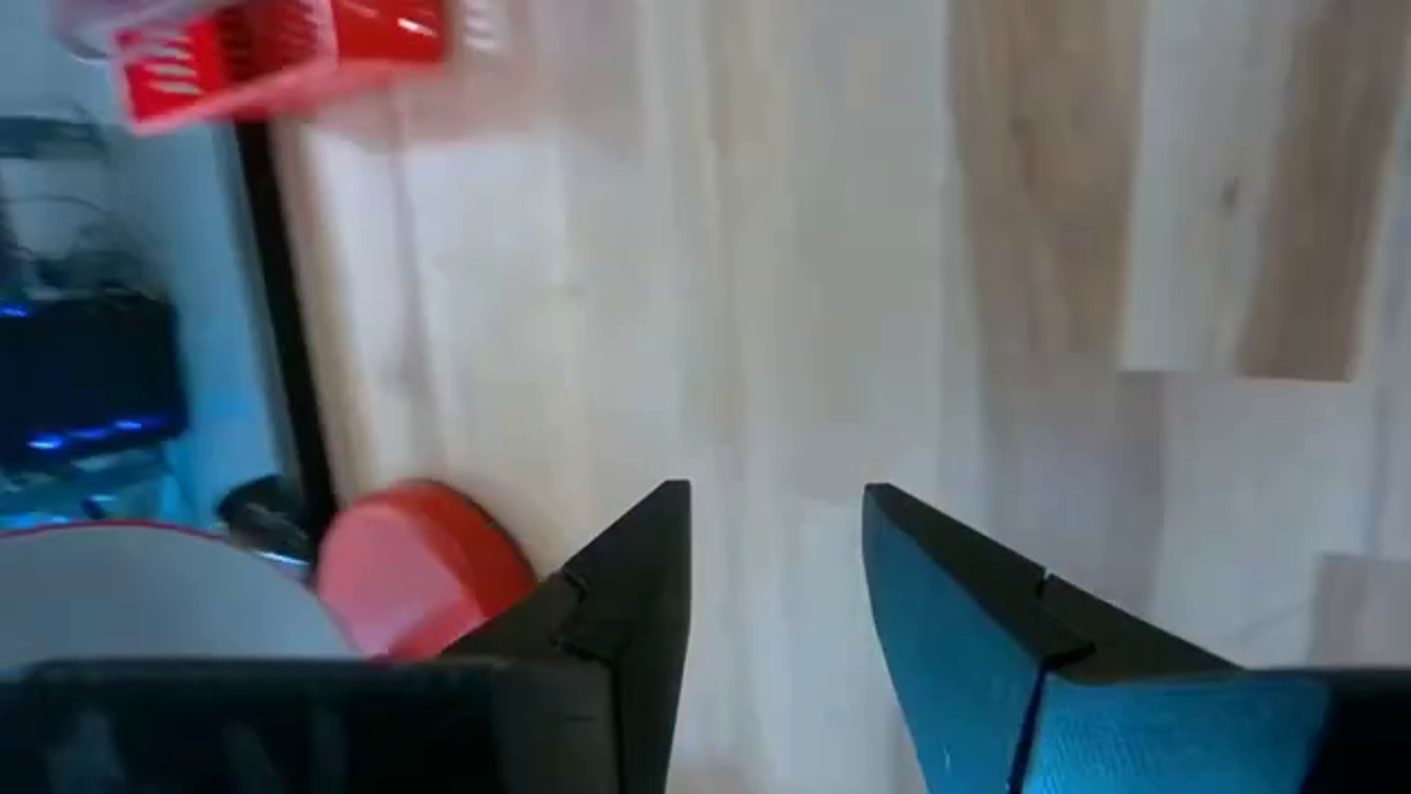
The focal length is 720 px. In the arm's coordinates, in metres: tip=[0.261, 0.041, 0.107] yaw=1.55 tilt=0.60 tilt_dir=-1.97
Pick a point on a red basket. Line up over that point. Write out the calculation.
Red basket: at (272, 56)
Spot straight below the gripper: (957, 425)
Error right in the image ~ -0.303 m
Error up in the image ~ 0.149 m
Image right, in the arm's axes = (cos(yaw), sin(yaw)) = (cos(1.55), sin(1.55)) = (0.021, 1.000)
Image up, in the arm's axes = (-sin(yaw), cos(yaw)) = (-1.000, 0.021)
Move = error right * image right + error up * image up = -0.303 * (0.021, 1.000) + 0.149 * (-1.000, 0.021) = (-0.155, -0.300) m
Goal = tip + move = (0.261, 0.041) + (-0.155, -0.300) = (0.106, -0.259) m
Distance to move = sqrt((-0.155)**2 + (-0.300)**2) = 0.338 m
Already lined up (within 0.02 m)? 0.338 >= 0.02, so no
